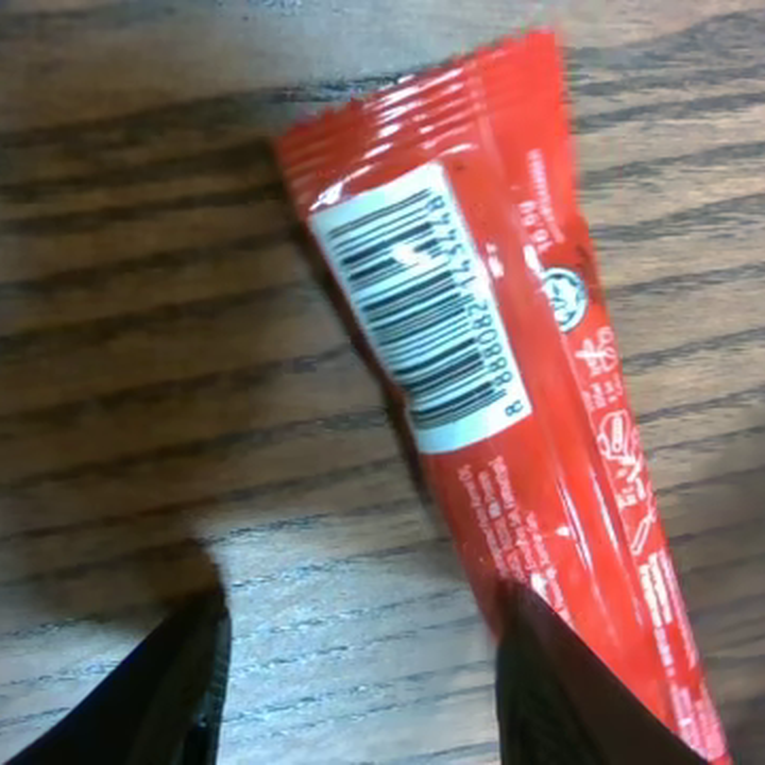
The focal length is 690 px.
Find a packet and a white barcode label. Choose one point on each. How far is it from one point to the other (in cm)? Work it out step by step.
Packet: pixel (428, 168), depth ~ 7.8 cm
White barcode label: pixel (396, 241), depth ~ 8.0 cm
Offset across the image ~ 0.9 cm
Depth offset = 8.0 - 7.8 = 0.2 cm
Distance = sqrt(offset across the image**2 + depth offset**2) = sqrt(0.9**2 + 0.2**2) = 0.9 cm
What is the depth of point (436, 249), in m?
0.081
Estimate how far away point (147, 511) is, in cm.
8.9
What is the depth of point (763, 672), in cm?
12.8
